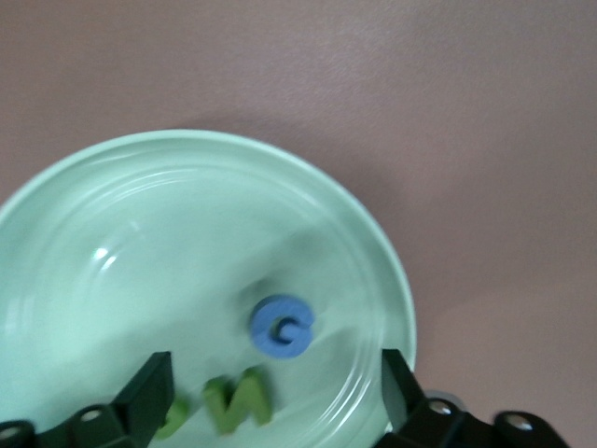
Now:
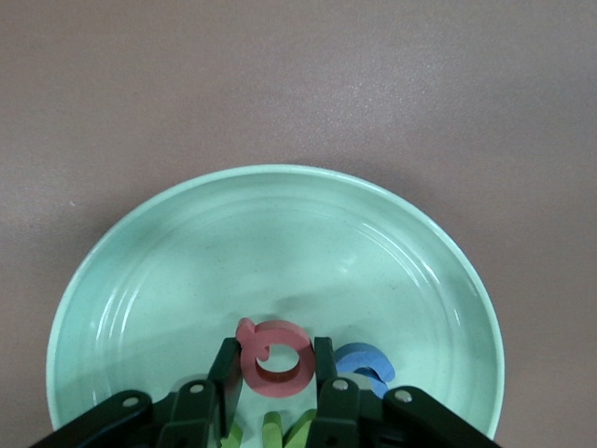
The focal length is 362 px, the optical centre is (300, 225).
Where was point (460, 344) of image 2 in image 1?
[369, 274]
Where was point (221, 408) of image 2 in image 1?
on the gripper
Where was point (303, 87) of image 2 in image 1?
[151, 54]
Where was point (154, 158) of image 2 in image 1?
[24, 160]
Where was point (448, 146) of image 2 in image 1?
[313, 80]
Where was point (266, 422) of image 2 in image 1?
[206, 389]
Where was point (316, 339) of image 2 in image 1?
on the gripper
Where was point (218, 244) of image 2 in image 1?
[111, 230]
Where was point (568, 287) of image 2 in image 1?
[470, 195]
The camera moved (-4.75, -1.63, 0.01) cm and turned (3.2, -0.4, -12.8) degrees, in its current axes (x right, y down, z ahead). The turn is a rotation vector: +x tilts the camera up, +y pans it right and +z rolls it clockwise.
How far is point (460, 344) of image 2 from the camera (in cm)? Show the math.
Match in image 1: (369, 274)
Lens distortion: small
With the camera's turn undone = (369, 274) rotated by (-3.2, 0.4, 12.8) degrees = (357, 309)
Parallax in x = 357 - 460 = -103 px
Pixels from centre = 357 - 300 = 57 px
Depth = (focal length * move right - pixels from centre * move ahead) / parallax = (362 * (-4.75) - 57 * 0.01) / (-103) = (-1719.5 - 0.57) / (-103) = -1720.07 / (-103) = 16.7 cm
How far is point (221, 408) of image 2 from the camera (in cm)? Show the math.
Match in image 1: it moves with the camera, so can't triangulate
Depth: about 12.3 cm
